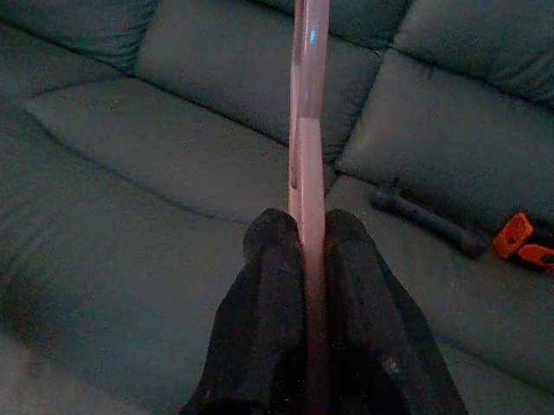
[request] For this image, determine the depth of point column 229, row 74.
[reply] 28.0 inches
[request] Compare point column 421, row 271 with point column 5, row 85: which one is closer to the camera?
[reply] point column 421, row 271
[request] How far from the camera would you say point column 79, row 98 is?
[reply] 24.0 inches
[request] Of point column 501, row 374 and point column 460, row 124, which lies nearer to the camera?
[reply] point column 501, row 374
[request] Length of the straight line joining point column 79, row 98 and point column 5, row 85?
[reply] 4.1 inches
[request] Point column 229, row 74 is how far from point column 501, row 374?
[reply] 25.8 inches
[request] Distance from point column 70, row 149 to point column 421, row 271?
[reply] 20.7 inches
